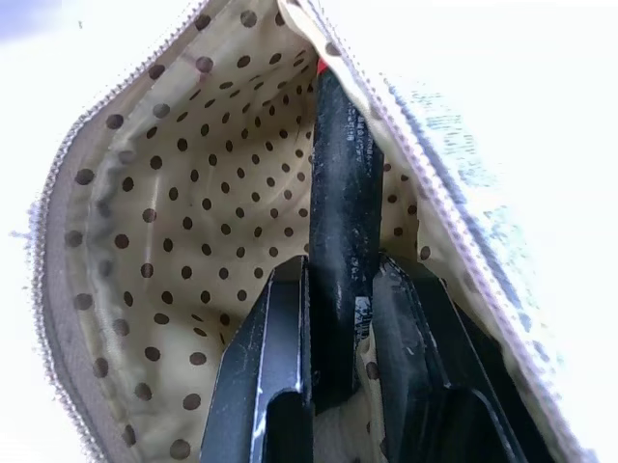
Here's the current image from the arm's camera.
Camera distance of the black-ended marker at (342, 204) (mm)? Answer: 89 mm.
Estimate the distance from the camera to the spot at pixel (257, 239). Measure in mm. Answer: 125 mm.
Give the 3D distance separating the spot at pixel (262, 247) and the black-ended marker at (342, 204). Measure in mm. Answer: 45 mm.
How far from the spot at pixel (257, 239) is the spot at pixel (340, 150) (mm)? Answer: 50 mm.
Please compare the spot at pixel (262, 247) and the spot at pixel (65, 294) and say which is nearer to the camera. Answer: The spot at pixel (65, 294).
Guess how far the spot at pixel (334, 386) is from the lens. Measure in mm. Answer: 86 mm.
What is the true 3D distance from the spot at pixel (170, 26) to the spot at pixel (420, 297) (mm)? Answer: 73 mm.
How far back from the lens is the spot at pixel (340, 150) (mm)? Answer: 87 mm.
